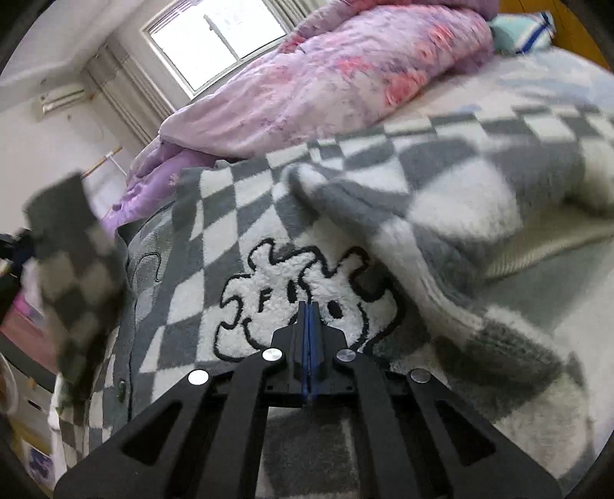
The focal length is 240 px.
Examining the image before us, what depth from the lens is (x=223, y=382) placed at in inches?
2.73

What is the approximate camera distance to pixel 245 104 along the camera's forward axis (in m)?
0.37

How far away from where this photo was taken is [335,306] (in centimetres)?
11.6

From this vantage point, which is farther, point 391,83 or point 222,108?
point 222,108

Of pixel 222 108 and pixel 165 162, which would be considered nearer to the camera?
pixel 222 108

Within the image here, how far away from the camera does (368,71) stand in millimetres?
264

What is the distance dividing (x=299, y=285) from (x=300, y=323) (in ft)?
0.12

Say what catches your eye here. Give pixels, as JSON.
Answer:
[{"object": "window", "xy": [215, 35]}, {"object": "striped pillow", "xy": [522, 27]}, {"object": "large grey-and-white checkered knit cardigan", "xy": [238, 215]}]

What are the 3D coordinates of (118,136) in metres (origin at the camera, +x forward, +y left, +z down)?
(2.056, 2.450, -1.475)

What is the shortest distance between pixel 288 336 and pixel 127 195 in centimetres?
101.8

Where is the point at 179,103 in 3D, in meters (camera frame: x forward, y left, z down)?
(2.146, 1.541, -1.774)

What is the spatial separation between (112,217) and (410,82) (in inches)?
40.17

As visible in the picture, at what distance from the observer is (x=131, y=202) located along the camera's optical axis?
1.957ft

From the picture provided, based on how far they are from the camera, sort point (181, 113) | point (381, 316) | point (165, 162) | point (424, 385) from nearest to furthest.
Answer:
point (424, 385) → point (381, 316) → point (181, 113) → point (165, 162)

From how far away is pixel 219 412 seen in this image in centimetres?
6.1

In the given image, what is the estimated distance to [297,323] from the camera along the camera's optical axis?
99 millimetres

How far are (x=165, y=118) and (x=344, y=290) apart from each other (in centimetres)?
308.0

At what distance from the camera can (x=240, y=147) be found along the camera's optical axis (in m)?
0.37
